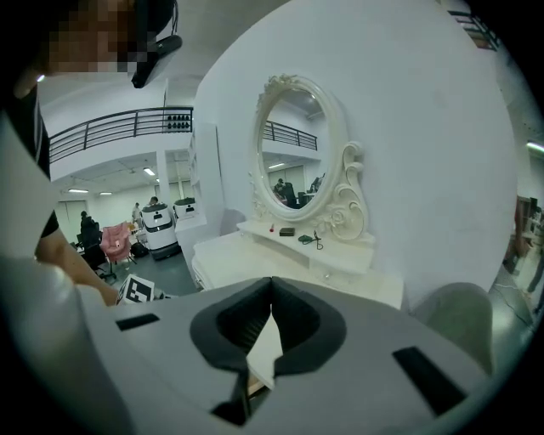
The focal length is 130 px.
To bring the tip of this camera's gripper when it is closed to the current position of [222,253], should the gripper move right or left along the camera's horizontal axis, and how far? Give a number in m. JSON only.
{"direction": "left", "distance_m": 0.258}

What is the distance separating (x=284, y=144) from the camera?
57.8cm

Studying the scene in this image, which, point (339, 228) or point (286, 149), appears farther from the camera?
point (286, 149)

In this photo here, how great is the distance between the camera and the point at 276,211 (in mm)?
661

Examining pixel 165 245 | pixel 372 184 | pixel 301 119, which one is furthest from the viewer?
pixel 165 245

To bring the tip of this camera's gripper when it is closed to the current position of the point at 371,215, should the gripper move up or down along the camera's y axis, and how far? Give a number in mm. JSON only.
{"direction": "up", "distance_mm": 54}

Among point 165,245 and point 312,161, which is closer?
point 312,161

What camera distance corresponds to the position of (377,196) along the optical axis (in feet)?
1.067

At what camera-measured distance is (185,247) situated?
1212 mm

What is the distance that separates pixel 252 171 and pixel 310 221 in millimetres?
466

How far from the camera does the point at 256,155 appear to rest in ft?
2.357

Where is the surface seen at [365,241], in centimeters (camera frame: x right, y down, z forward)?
(29.7, 8.3, 34.9)

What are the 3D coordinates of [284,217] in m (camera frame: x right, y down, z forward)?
(0.060, 0.007, 0.619)

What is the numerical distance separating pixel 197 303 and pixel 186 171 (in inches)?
211.83

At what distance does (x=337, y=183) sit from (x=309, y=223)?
0.198 meters

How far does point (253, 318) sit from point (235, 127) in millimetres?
1187

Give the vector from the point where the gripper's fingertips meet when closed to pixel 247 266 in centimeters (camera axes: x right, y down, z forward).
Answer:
(-9.5, 16.0, 40.7)

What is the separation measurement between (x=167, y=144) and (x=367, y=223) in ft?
12.803

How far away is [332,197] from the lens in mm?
411

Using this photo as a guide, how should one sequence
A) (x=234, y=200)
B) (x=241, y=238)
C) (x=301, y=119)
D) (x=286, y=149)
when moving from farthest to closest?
1. (x=234, y=200)
2. (x=241, y=238)
3. (x=286, y=149)
4. (x=301, y=119)

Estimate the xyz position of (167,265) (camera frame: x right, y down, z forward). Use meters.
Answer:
(-1.853, 0.883, 1.813)

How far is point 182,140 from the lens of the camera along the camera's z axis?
255.8 centimetres

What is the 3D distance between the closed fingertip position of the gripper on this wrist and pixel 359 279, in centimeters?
31.7

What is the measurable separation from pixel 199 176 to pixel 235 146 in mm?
556

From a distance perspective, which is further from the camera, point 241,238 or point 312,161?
point 241,238

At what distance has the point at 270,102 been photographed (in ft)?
1.736

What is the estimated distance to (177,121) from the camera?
2639mm
